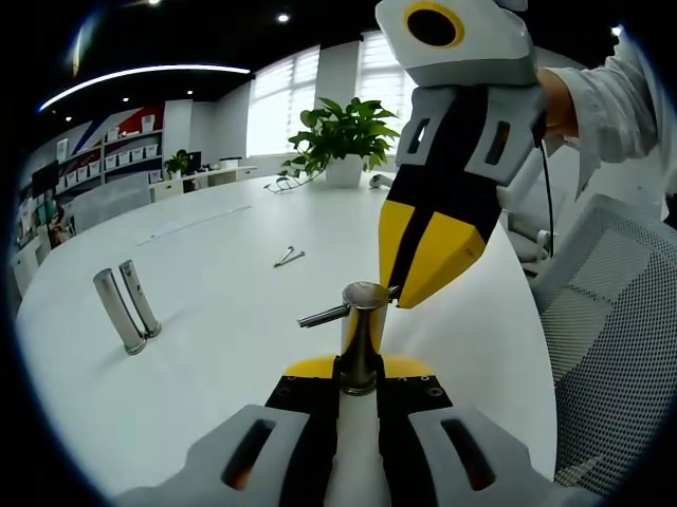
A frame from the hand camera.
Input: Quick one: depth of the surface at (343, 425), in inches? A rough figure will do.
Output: Maybe 4 in.
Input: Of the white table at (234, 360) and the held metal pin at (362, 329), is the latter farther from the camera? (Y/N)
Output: N
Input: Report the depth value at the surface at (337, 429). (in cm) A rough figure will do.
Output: About 9 cm from the camera.
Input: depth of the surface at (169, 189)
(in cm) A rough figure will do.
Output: The surface at (169, 189) sits about 184 cm away.
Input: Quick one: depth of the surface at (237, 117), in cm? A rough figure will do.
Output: Roughly 337 cm from the viewpoint.
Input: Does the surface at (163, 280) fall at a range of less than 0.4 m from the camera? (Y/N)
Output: Y
